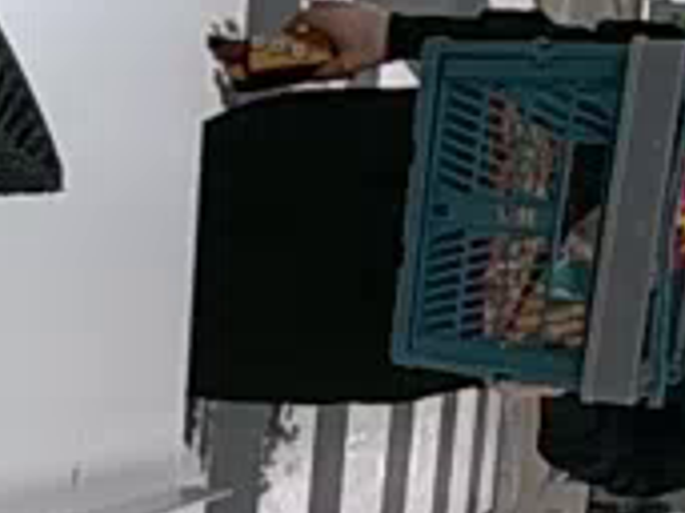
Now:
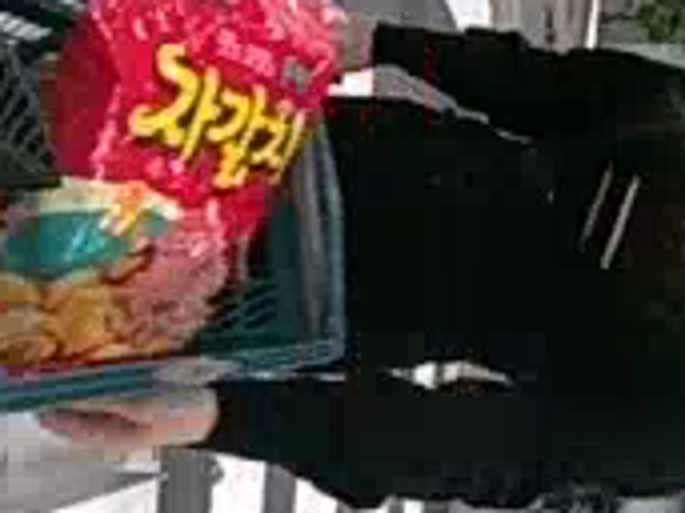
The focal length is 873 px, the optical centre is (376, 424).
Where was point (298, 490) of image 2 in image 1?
[343, 505]
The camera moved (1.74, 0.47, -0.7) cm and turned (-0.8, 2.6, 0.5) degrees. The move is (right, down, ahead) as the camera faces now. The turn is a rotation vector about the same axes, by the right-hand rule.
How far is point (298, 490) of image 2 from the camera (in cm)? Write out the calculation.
Match in image 1: (343, 505)
Lens distortion: small
With the camera's turn undone = (343, 505) rotated by (0.8, -2.6, -0.5) degrees = (304, 493)
Disparity in x = 304 − 298 = 6 px, too small to triangulate
Depth by eye ≈ 338.5 cm
